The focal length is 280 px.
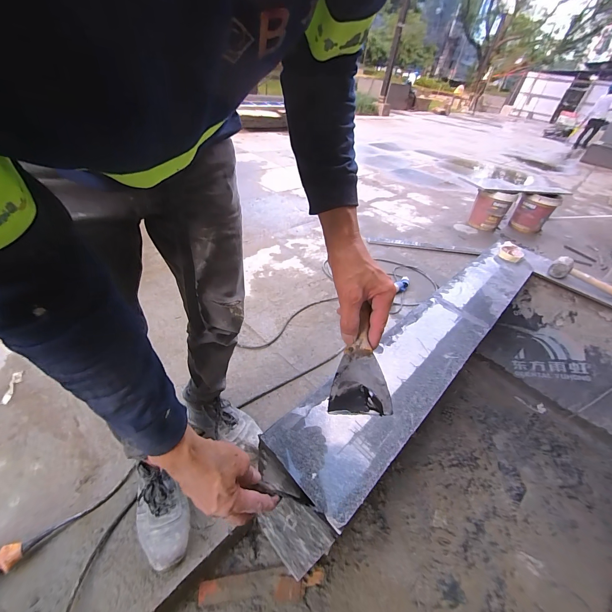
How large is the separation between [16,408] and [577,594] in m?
1.77

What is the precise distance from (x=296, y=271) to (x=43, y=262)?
1.46 meters

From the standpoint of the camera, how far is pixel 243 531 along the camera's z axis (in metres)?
0.80

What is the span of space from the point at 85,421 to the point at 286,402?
0.63 m

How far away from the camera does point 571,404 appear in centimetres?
124.1

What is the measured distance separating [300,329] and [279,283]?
0.38 metres

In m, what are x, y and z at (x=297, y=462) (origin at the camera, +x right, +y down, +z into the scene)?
(-0.013, 0.251, 0.453)

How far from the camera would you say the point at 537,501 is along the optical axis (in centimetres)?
101.0

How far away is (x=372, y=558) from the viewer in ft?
2.67

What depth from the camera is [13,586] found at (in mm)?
599

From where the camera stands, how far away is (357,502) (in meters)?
0.42

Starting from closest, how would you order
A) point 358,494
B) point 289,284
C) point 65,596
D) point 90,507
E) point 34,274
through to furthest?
point 34,274 → point 358,494 → point 65,596 → point 90,507 → point 289,284

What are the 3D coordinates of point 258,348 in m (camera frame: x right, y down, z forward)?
(-0.201, 0.177, 1.182)

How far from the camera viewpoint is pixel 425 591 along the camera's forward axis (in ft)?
2.58

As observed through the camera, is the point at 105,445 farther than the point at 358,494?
Yes

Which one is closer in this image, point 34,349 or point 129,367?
point 34,349

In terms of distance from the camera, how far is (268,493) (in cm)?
40.0

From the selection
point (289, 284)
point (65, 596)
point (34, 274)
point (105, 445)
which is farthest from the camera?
point (289, 284)

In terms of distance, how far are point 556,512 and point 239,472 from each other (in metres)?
1.25

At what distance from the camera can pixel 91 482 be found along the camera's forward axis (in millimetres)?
756

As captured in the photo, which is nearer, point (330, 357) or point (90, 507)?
point (90, 507)

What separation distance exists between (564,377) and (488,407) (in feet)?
1.05

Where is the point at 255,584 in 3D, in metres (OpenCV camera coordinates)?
(-0.132, 0.734, 0.742)
